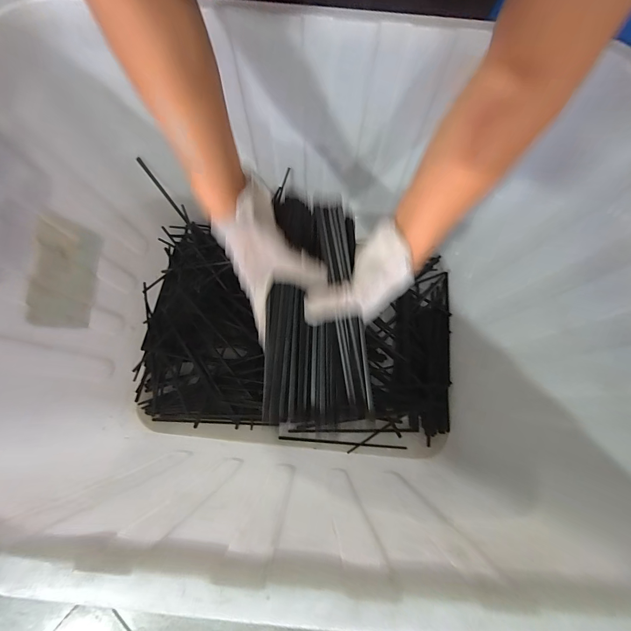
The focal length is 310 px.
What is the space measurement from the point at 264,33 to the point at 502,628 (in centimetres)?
54.2

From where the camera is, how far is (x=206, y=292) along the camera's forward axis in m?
0.605

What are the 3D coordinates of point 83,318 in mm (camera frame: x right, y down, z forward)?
(-354, 5, 476)

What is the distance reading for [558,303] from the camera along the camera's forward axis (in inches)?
15.33

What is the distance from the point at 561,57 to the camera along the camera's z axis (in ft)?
0.681

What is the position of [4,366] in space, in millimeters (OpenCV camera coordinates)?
(-366, 60, 368)

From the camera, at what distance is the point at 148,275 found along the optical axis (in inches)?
24.49

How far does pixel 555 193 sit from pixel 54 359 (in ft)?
2.320

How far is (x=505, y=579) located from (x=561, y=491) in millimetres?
176

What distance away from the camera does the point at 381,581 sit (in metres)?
0.203

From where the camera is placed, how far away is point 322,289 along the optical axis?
33.9cm

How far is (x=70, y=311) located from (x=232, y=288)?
257mm

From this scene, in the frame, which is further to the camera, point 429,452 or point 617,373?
point 429,452

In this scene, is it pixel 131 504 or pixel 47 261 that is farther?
pixel 47 261

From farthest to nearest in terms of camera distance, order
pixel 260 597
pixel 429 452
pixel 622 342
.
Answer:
pixel 429 452
pixel 622 342
pixel 260 597

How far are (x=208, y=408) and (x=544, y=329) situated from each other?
550 mm

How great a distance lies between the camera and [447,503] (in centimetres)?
37.3

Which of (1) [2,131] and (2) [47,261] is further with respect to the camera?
(2) [47,261]

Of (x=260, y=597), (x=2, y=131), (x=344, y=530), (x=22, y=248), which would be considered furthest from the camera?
(x=22, y=248)

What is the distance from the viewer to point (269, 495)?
1.211 feet

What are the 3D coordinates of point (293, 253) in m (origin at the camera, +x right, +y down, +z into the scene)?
(-0.023, -0.063, 0.315)

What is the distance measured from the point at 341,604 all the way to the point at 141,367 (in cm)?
55.4

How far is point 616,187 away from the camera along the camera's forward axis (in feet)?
1.095
